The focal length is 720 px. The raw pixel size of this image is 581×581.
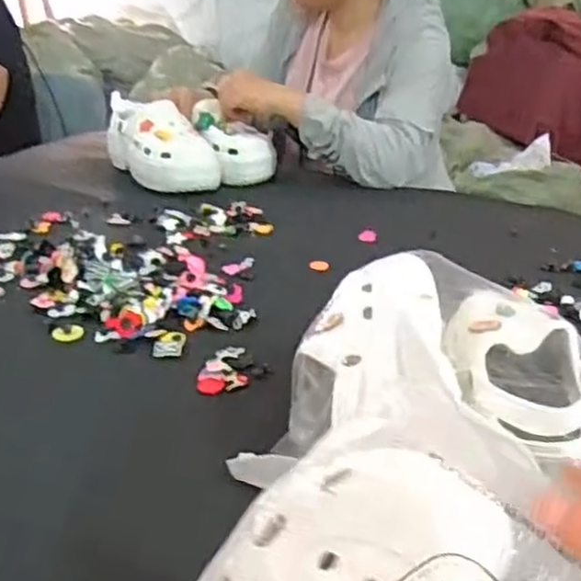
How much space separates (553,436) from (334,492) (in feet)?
0.805

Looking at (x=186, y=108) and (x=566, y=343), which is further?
(x=186, y=108)

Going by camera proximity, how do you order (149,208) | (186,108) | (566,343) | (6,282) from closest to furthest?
(566,343), (6,282), (149,208), (186,108)

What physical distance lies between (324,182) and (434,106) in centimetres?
24.2

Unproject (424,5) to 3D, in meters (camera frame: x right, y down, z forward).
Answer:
(0.234, -0.478, 1.296)

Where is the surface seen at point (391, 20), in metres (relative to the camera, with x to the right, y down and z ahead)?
(0.178, -0.456, 1.304)

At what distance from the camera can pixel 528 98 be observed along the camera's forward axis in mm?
2420

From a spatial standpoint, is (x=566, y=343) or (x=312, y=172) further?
(x=312, y=172)

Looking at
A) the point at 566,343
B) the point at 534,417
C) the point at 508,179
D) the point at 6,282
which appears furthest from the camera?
the point at 508,179

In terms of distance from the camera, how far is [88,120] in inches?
83.63

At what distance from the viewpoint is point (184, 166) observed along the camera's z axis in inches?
45.63

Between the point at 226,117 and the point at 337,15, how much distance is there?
0.811ft

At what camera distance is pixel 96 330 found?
0.777 m

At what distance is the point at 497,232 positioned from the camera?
3.978 ft

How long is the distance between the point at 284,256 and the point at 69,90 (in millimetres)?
1385

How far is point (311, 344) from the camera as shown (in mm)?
587

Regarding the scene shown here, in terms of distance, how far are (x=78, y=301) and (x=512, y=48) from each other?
204.2 cm

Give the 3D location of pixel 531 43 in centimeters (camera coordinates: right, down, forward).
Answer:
(78.9, -79.0, 240.5)

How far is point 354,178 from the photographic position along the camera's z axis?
3.910 ft

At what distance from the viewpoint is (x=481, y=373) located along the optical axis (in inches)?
21.27

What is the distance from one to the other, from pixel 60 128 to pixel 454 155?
3.715 ft

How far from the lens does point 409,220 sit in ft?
3.511

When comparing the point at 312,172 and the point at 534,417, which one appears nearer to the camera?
the point at 534,417
